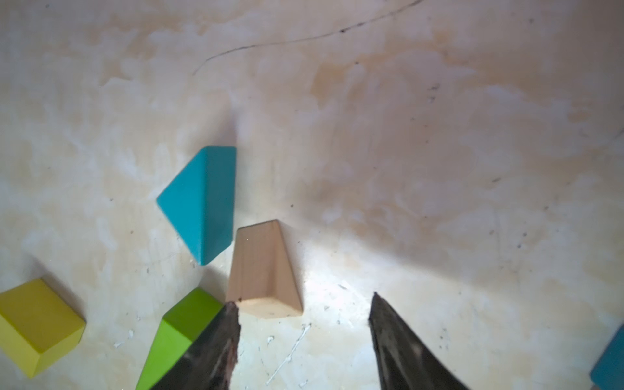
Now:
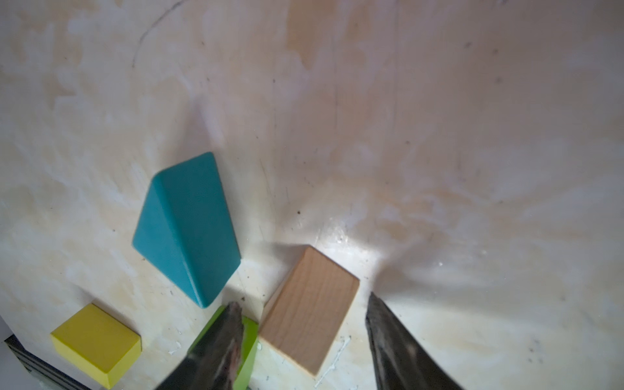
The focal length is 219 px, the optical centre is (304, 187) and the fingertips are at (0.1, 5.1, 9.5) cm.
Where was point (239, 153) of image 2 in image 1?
[257, 153]
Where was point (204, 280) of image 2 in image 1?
[208, 243]
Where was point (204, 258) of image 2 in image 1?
[212, 227]
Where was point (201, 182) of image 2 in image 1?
[226, 165]
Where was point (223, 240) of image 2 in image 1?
[226, 217]
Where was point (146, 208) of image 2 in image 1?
[184, 171]
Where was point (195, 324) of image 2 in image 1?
[161, 308]
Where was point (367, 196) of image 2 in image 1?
[343, 200]
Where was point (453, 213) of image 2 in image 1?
[397, 220]
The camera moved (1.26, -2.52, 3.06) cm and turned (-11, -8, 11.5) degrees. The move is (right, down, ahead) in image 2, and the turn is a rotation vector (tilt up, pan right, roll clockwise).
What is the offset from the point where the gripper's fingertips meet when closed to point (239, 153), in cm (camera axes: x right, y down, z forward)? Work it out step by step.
Same point in image 1: (257, 153)
Lens distortion: small
Corrected for the turn = (257, 153) rotated by (11, 8, -11.5) degrees = (277, 117)
Parallax in x = 277 - 239 = 38 px
Pixels from centre = 277 - 304 = -27 px
Depth = (focal length × move right - pixels from centre × move ahead) / parallax = (219 × 1.26 - (-27) × 3.06) / 38 = (275.94 - (-82.62)) / 38 = 358.56 / 38 = 9.4 cm
Right of the camera = (x - centre x) × depth / focal length = (239 - 304) × 9.4 / 219 = -2.8 cm
Down from the camera = (y - centre y) × depth / focal length = (153 - 187) × 9.4 / 219 = -1.5 cm
From the fingertips = (right, down, depth) - fingertips = (-2.8, -1.5, 9.4) - (0.1, 5.1, 9.5) = (-2.9, -6.6, -0.1) cm
Would the fingertips close on that exact spot? no
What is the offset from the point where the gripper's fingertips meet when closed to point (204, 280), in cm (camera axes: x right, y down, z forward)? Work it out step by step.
Same point in image 1: (208, 243)
Lens distortion: small
Corrected for the turn = (208, 243) rotated by (11, 8, -11.5) degrees = (253, 212)
Parallax in y = 212 - 280 = -68 px
Pixels from centre = 212 - 187 = 25 px
Depth = (focal length × move down - pixels from centre × move ahead) / parallax = (219 × (-2.52) - 25 × 3.06) / (-68) = (-551.88 - 76.5) / (-68) = -628.38 / (-68) = 9.2 cm
Right of the camera ≈ -4.2 cm
Down from the camera ≈ 3.7 cm
From the fingertips = (right, down, depth) - fingertips = (-4.2, 3.7, 9.2) - (0.1, 5.1, 9.5) = (-4.3, -1.4, -0.3) cm
Would the fingertips close on that exact spot? maybe
